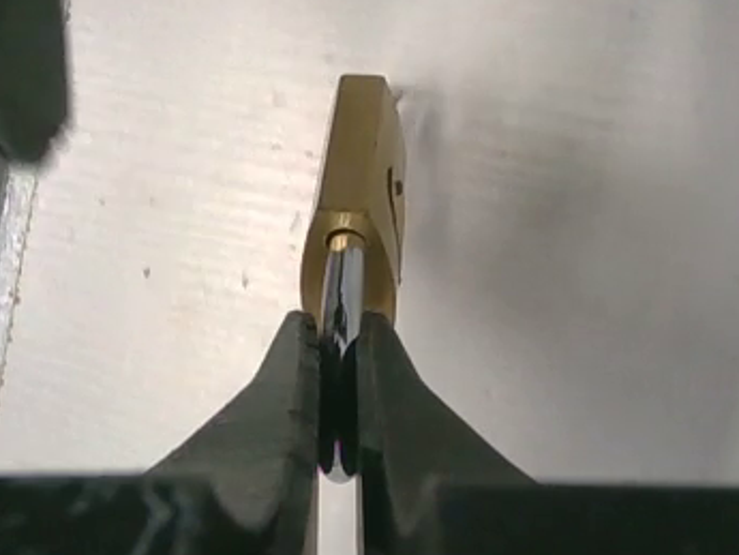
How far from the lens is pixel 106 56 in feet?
0.740

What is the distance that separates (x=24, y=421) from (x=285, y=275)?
93 mm

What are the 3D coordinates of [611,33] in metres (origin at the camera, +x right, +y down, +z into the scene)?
(0.056, -0.056, 0.191)

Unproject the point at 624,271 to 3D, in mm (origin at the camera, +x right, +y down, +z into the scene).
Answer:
(59, -2, 195)

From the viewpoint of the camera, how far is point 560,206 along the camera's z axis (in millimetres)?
197

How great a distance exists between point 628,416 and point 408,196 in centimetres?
7.4

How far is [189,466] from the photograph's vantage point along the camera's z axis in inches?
3.20

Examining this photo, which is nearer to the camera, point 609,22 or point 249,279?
point 609,22

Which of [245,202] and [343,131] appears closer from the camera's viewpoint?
[343,131]

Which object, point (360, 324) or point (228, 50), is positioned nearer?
point (360, 324)

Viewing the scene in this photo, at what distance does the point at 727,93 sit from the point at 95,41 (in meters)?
0.163

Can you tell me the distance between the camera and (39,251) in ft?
0.776

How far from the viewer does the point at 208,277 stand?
22.3cm

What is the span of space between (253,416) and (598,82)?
0.132m

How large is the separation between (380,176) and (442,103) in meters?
0.059

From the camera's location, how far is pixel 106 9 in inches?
8.83

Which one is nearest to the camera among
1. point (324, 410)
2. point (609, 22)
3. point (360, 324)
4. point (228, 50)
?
point (324, 410)

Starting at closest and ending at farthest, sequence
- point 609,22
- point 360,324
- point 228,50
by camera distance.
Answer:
1. point 360,324
2. point 609,22
3. point 228,50

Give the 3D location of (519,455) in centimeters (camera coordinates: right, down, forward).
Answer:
(3.6, 4.3, 20.5)

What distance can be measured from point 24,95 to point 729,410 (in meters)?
0.167

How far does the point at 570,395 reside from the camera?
0.201 meters

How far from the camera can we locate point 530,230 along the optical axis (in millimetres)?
200

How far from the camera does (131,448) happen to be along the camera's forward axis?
23.4 centimetres
